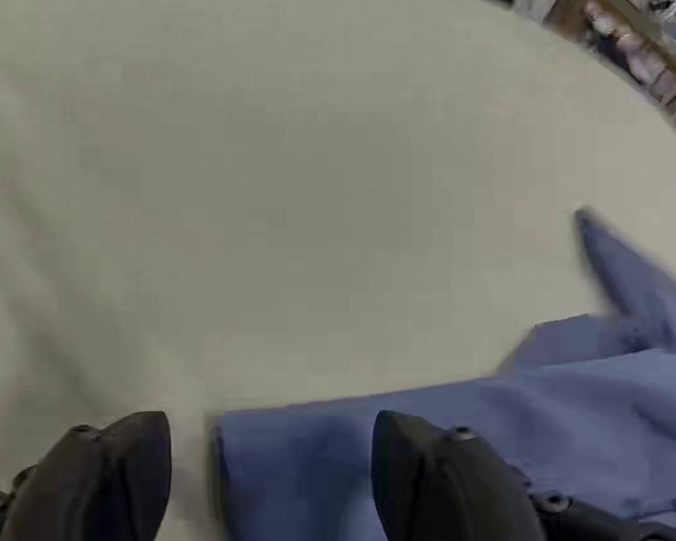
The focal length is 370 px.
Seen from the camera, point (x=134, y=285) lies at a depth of 11.7 cm.
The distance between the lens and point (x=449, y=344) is 14.5 cm.
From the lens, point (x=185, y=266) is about 12.7 cm away.
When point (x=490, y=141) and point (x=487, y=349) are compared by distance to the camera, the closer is point (x=487, y=349).
